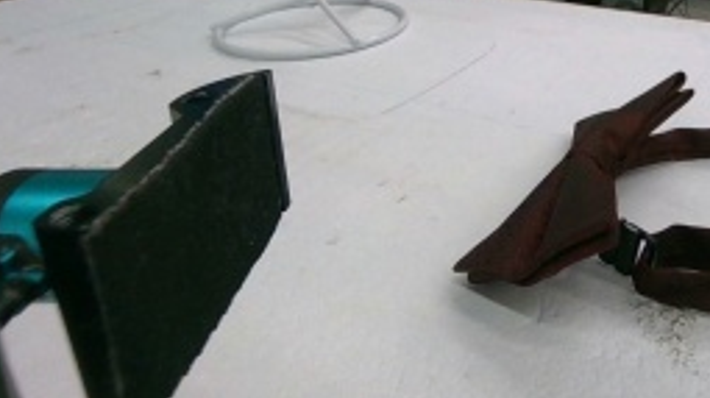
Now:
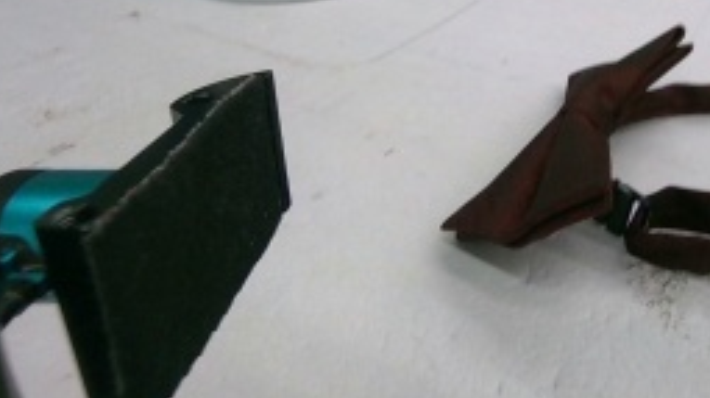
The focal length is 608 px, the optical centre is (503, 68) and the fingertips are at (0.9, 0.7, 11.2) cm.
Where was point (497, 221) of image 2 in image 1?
[507, 260]
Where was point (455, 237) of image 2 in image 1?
[466, 279]
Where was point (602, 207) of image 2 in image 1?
[609, 243]
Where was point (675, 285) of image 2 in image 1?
[683, 322]
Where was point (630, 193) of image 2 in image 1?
[637, 232]
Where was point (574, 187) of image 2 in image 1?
[581, 224]
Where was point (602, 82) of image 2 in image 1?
[607, 126]
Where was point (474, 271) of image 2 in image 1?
[486, 311]
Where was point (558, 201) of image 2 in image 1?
[566, 238]
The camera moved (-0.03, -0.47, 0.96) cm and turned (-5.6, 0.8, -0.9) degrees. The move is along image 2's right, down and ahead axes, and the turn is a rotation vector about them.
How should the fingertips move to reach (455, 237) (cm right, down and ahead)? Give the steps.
Same point in image 1: (466, 279)
Lens distortion: small
With the camera's turn undone = (466, 279) rotated by (5.6, -0.8, 0.9) degrees = (456, 214)
Shift in y = 214 - 237 = -23 px
Pixels from centre = 214 - 68 = 146 px
Depth = (focal length * move down - pixels from centre * move ahead) / shift = (608 * (-0.47) - 146 * 0.96) / (-23) = (-285.76 - 140.16) / (-23) = -425.92 / (-23) = 18.5 cm
Right of the camera = (x - centre x) * depth / focal length = (455 - 503) * 18.5 / 608 = -1.5 cm
Down from the camera = (y - centre y) * depth / focal length = (237 - 68) * 18.5 / 608 = 5.1 cm
From the fingertips = (right, down, depth) - fingertips = (-1.5, 5.1, 18.5) - (0.9, 0.7, 11.2) = (-2.4, 4.4, 7.3) cm
Between the fingers? no
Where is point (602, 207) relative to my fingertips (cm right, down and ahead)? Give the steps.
Same point in image 1: (609, 243)
Lens distortion: small
With the camera's turn undone = (609, 243) rotated by (5.6, -0.8, 0.9) degrees = (596, 181)
Shift in y = 181 - 207 = -26 px
Pixels from centre = 181 - 68 = 113 px
Depth = (focal length * move down - pixels from centre * move ahead) / shift = (608 * (-0.47) - 113 * 0.96) / (-26) = (-285.76 - 108.48) / (-26) = -394.24 / (-26) = 15.2 cm
Right of the camera = (x - centre x) * depth / focal length = (602 - 503) * 15.2 / 608 = 2.5 cm
Down from the camera = (y - centre y) * depth / focal length = (207 - 68) * 15.2 / 608 = 3.5 cm
From the fingertips = (right, down, depth) - fingertips = (2.5, 3.5, 15.2) - (0.9, 0.7, 11.2) = (1.6, 2.8, 4.0) cm
Between the fingers? no
